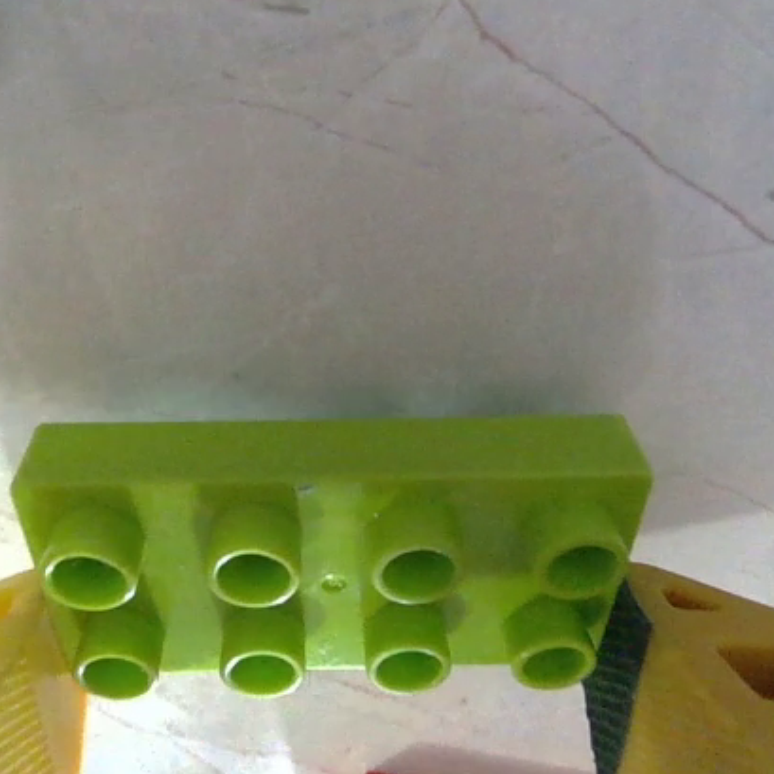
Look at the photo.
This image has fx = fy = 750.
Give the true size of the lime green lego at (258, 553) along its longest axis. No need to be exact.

58 millimetres

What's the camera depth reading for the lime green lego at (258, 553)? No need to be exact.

70 millimetres

